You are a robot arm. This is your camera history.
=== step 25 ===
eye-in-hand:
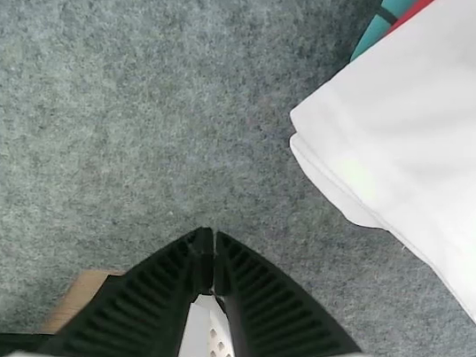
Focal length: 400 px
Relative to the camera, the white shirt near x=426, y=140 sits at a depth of 6.1 in.
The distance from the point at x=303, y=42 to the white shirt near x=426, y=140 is 2.9 in.
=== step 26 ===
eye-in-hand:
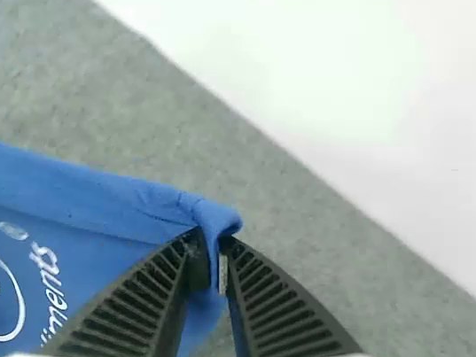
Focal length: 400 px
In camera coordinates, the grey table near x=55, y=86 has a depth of 18.3 in.
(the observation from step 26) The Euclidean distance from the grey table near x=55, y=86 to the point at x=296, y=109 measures 11.4 in.
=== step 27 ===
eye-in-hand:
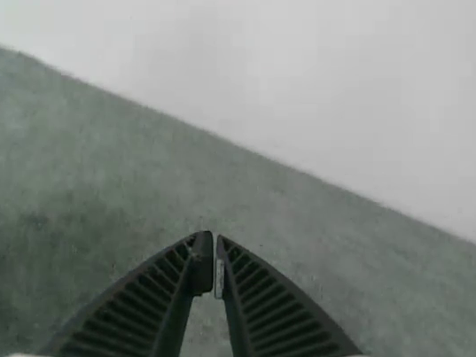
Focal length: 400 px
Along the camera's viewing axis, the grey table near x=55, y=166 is 17.9 in out.
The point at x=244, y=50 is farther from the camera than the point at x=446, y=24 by 2.7 in.
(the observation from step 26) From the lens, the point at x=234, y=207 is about 18.4 in away.
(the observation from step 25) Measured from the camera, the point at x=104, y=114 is 8.1 in away.
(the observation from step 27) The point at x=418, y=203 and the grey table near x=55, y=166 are 18.8 in apart.
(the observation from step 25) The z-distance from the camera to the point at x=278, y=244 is 9.2 in.
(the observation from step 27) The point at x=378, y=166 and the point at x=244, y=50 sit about 9.3 in from each other.
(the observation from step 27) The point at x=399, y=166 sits 21.0 in from the camera.
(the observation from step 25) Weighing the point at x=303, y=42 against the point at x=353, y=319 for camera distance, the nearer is the point at x=303, y=42.
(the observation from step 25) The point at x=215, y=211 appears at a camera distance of 8.9 in.
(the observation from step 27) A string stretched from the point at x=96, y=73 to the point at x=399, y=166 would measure 16.8 in.
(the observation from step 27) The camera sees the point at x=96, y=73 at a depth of 21.4 in.
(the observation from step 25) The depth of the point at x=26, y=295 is 9.8 in.
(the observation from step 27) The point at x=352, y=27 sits 17.1 in from the camera.
